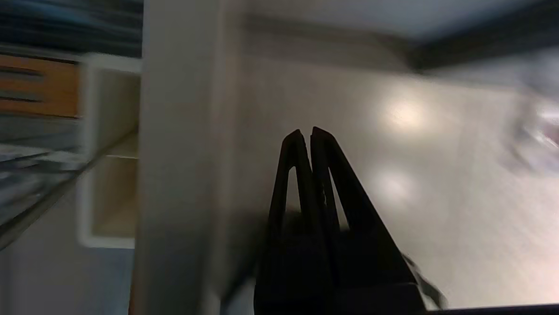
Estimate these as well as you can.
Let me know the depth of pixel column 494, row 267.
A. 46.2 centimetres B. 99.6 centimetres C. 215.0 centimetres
B
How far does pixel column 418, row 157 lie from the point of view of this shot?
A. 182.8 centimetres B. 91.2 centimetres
B
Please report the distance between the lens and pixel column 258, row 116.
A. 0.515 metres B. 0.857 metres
B
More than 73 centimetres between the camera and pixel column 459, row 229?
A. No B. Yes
B
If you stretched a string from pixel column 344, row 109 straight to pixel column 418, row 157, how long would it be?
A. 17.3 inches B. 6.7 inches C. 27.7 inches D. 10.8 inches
D
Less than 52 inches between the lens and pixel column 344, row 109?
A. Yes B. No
A
